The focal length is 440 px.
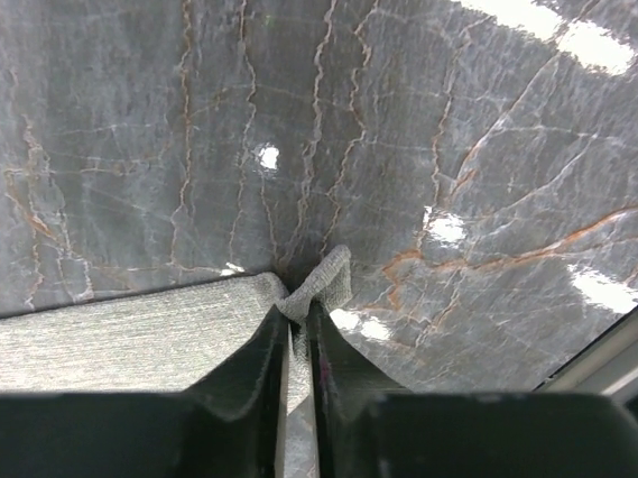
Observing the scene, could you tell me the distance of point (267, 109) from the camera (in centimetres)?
11.5

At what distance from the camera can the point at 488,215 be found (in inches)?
5.01

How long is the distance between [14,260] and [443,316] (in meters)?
0.153

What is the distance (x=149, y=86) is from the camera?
0.373 feet

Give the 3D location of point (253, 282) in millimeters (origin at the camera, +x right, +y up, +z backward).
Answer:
(-22, -15, -147)

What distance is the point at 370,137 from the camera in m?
0.117

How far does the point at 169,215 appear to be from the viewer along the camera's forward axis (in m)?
0.136

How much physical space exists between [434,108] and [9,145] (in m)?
0.122

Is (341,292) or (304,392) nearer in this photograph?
(341,292)

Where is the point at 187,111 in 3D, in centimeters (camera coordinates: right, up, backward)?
(-3.5, 3.4, -11.7)

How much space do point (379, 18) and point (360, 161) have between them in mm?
35

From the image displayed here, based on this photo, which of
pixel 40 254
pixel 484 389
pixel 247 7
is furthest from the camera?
pixel 484 389

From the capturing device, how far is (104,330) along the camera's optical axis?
16.7cm

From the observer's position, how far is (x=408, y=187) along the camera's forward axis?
0.408ft

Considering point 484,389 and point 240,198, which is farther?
point 484,389

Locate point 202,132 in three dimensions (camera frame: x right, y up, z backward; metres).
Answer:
(-0.032, 0.029, -0.120)

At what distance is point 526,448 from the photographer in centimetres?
3.1

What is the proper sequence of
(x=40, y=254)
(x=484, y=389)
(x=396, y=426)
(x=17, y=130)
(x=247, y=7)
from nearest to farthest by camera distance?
(x=396, y=426)
(x=247, y=7)
(x=17, y=130)
(x=40, y=254)
(x=484, y=389)

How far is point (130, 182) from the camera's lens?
13.0 cm

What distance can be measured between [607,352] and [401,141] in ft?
0.360

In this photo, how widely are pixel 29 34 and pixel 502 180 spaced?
129mm

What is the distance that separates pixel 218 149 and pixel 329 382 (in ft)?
0.232

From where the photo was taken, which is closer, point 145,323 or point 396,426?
point 396,426
